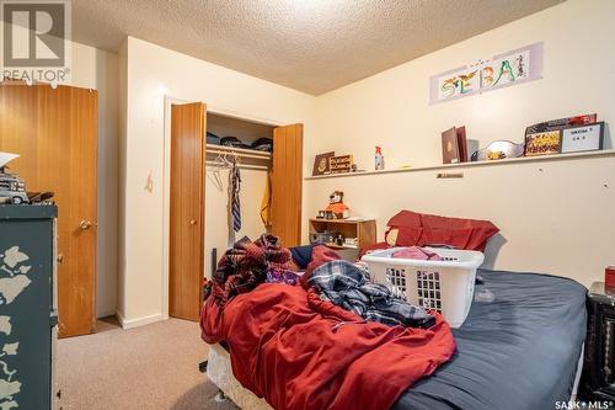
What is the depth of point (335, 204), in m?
3.48
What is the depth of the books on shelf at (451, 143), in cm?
264.3
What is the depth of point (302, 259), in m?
2.01
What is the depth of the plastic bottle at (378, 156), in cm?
327.4
